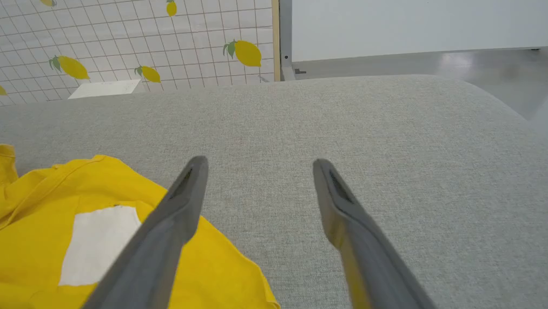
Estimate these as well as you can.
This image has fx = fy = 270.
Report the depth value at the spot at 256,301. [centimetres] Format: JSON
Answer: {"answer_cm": 17.0}
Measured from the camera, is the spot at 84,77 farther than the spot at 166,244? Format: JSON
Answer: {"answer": true}
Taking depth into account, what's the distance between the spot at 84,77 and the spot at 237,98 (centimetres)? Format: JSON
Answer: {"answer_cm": 78.3}
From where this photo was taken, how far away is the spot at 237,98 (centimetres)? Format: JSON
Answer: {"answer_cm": 34.6}
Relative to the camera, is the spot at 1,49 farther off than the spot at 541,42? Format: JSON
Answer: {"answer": false}
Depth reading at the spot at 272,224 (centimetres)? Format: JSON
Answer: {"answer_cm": 20.5}
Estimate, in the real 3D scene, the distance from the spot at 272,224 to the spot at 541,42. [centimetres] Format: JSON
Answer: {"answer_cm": 136.4}
